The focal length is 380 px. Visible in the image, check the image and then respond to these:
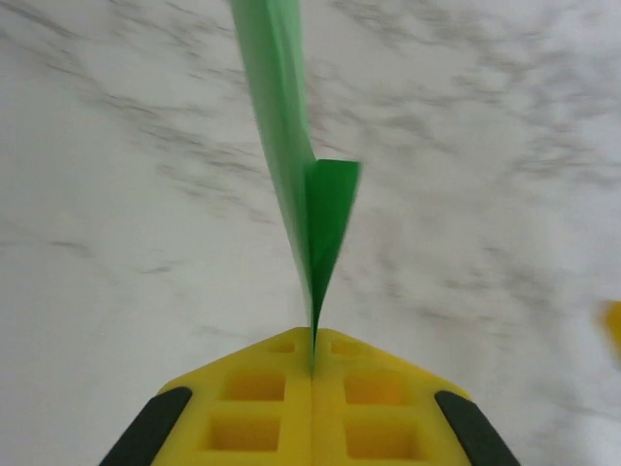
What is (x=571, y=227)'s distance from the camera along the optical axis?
355mm

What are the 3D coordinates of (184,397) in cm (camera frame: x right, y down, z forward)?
(-2.0, 2.7, 6.2)

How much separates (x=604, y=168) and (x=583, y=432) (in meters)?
0.257

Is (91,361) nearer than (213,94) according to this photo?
Yes

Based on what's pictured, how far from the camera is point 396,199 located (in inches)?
10.71

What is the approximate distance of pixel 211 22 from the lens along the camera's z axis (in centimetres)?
22.7

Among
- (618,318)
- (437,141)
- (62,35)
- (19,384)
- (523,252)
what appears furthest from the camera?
(523,252)

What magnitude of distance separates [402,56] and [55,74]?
0.228 metres

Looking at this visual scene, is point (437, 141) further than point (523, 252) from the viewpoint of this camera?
No

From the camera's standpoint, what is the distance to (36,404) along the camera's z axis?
17.4 cm

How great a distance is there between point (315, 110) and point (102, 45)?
0.417 feet

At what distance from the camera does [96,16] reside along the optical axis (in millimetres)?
201

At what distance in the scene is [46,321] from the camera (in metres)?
0.179

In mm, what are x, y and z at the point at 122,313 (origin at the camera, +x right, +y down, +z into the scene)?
(-95, 42, 193)

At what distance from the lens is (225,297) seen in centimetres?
21.5

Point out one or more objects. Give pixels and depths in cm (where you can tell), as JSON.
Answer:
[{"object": "marble table", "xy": [116, 194], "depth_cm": 19.7}, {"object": "folded green paper", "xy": [291, 146]}]

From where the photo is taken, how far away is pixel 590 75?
39.3 cm

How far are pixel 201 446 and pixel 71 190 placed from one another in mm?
177
